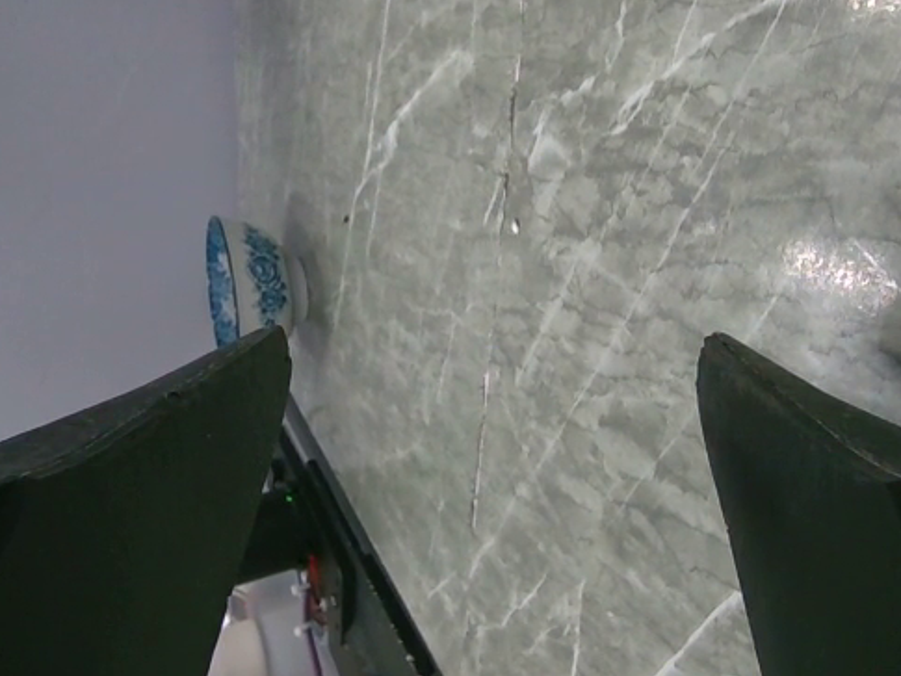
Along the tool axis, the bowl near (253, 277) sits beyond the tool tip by 21.5 cm.
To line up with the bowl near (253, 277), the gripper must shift left.
